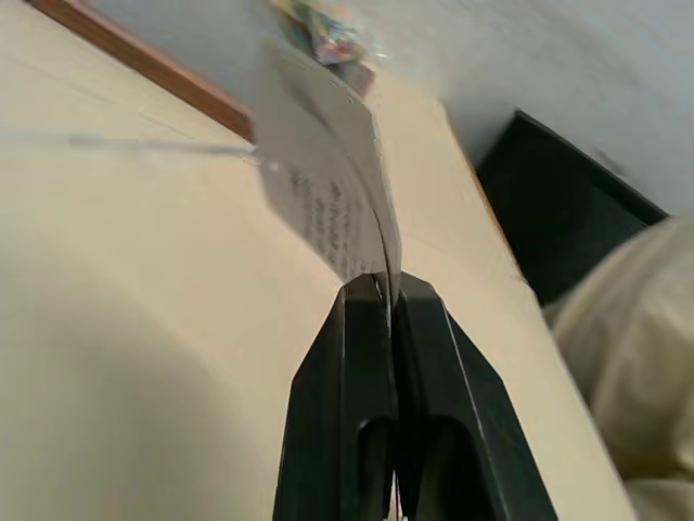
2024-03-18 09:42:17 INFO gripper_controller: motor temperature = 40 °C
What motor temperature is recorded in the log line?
40 °C
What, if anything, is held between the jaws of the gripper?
A piece of printed white paper
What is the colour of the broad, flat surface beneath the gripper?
Cream or pale yellow
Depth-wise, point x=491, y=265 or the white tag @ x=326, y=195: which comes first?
The white tag @ x=326, y=195
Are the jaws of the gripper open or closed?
Closed
